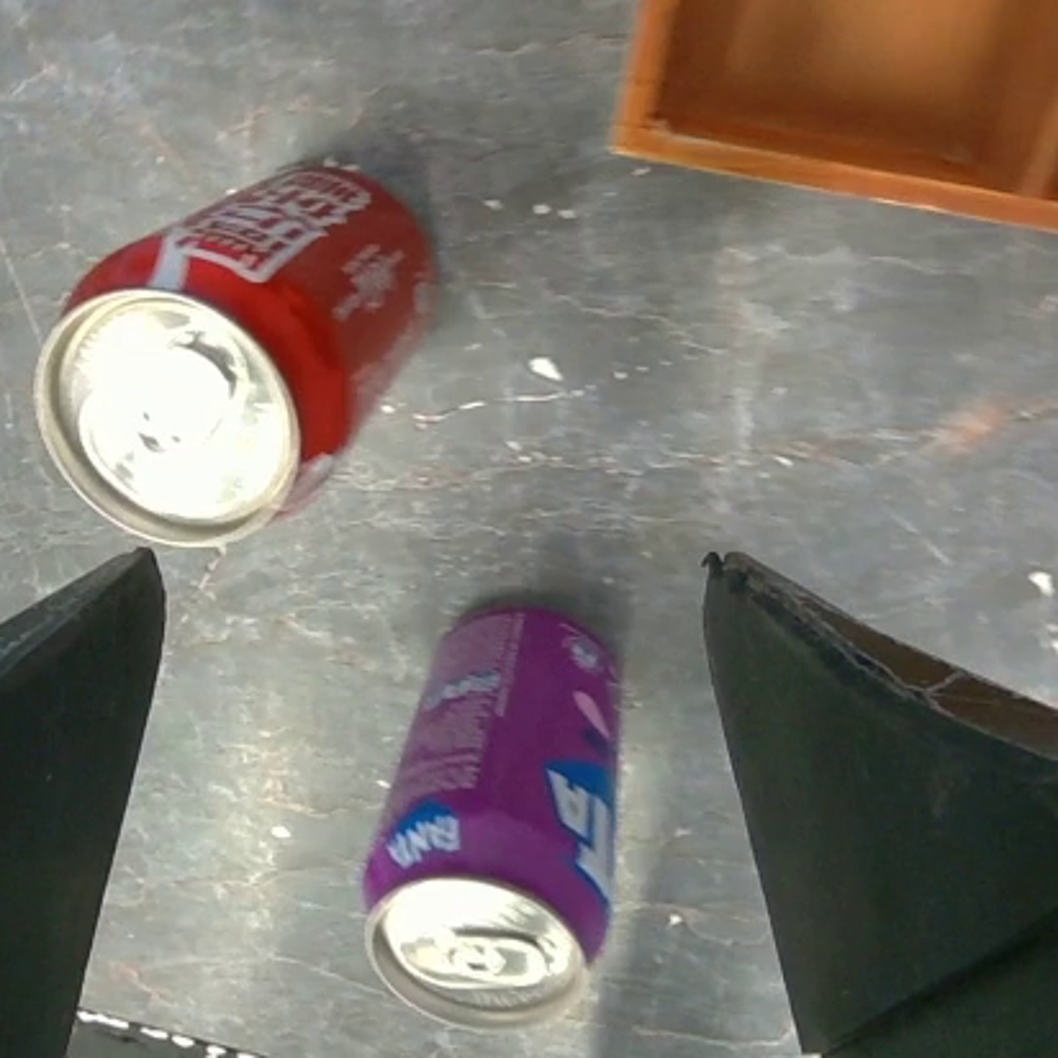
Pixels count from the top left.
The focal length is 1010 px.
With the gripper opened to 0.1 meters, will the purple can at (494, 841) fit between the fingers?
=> yes
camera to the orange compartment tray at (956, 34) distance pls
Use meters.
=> 0.235
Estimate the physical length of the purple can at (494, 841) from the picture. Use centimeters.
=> 11.9
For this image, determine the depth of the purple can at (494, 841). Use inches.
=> 9.5
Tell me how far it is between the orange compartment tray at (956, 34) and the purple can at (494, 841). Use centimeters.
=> 22.1
